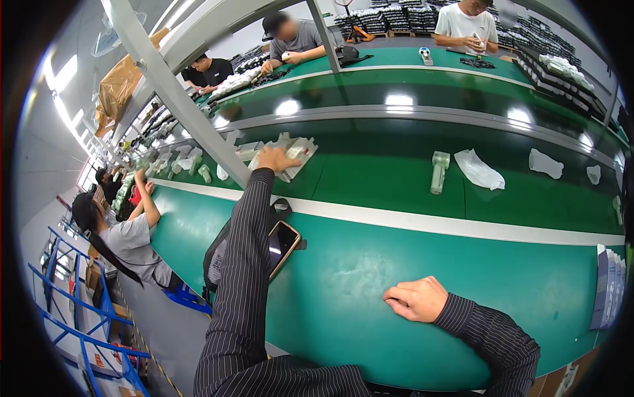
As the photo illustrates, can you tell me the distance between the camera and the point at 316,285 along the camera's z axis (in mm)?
422

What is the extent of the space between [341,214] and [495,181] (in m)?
0.407

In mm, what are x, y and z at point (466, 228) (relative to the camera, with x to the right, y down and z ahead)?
(303, 69, 365)

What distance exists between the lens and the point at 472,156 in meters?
0.448

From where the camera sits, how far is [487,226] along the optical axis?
1.173 feet

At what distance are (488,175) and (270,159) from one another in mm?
573

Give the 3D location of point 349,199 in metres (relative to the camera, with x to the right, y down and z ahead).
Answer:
(0.053, 0.008, 0.515)

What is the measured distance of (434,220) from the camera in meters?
0.405

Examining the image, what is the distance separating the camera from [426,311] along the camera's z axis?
27.8 centimetres

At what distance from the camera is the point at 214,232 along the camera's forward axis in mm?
601

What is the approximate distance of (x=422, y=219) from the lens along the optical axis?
0.415 m

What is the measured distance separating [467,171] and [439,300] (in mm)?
333

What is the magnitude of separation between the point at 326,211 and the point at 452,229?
0.301 m

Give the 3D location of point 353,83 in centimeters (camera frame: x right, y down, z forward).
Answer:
(14.4, -65.9, 104.2)

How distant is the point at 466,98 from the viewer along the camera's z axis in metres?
1.180

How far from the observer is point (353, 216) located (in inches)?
18.18

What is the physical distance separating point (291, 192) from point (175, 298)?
3.609 ft
